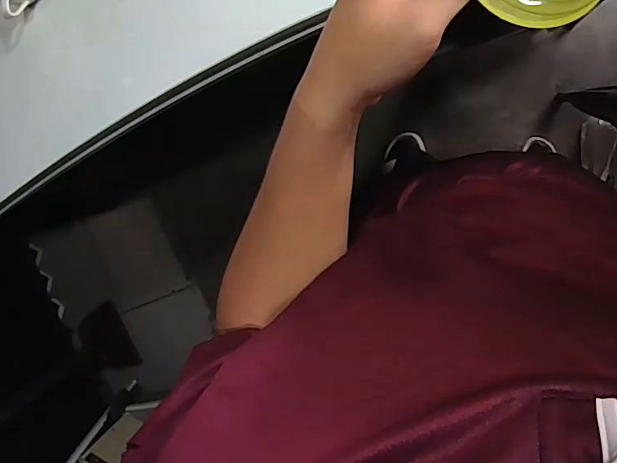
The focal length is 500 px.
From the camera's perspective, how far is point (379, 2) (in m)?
0.227

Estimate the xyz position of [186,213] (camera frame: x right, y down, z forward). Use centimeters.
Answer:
(-43.6, -5.1, 174.4)

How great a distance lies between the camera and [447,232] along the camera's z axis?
312mm

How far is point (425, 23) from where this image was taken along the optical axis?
0.222 m

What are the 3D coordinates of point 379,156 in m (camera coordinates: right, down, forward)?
(0.201, -0.212, 1.401)

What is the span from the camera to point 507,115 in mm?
1296

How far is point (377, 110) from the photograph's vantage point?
140.4 centimetres

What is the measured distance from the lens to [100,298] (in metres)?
1.752

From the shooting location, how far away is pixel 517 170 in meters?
0.396

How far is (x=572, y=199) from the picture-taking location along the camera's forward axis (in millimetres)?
339

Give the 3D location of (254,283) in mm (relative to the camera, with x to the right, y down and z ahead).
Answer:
(-37, 34, 334)

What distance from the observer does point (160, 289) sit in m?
1.819
